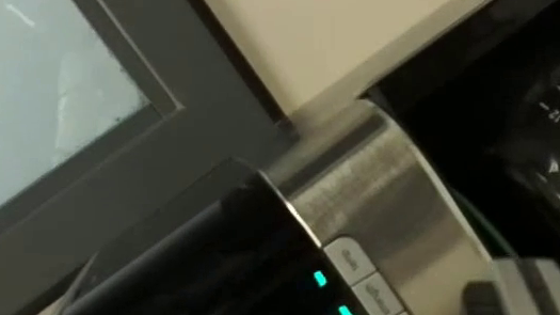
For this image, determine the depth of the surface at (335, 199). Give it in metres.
approx. 0.259 metres
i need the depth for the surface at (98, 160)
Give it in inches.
approx. 25.2 inches
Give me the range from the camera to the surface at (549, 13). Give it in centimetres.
approx. 31.9 centimetres
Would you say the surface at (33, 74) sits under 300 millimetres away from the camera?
no
